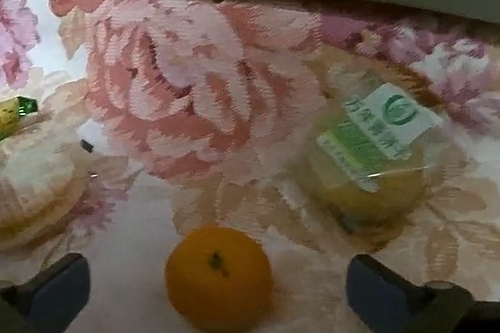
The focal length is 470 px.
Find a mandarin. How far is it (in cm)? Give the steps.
Position in the image: (219, 278)
Edge pixels: (165, 280), (274, 280)
Span in the image = 274 - 165 = 109 px
Actual span ≈ 3.6 cm
Distance = focal length × actual span / span in the image = 470 × 3.6 / 109 = 15.5 cm
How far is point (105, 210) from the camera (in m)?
0.202
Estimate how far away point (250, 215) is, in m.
0.187
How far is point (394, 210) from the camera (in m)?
0.167
